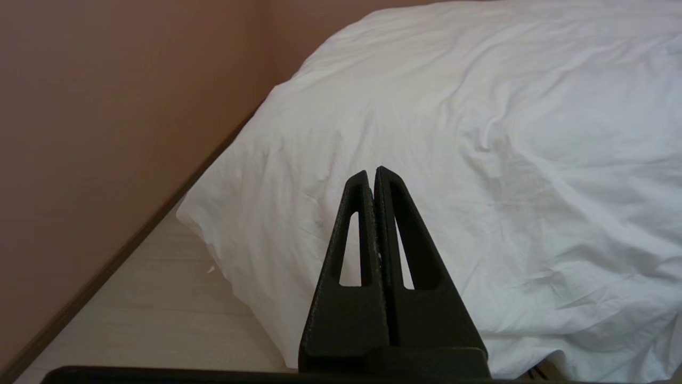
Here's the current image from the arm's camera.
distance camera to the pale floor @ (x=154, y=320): 96 centimetres
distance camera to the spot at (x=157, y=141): 139 centimetres
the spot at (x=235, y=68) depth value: 208 centimetres
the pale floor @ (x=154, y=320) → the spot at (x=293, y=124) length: 76 centimetres
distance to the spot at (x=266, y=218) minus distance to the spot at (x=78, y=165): -45 centimetres
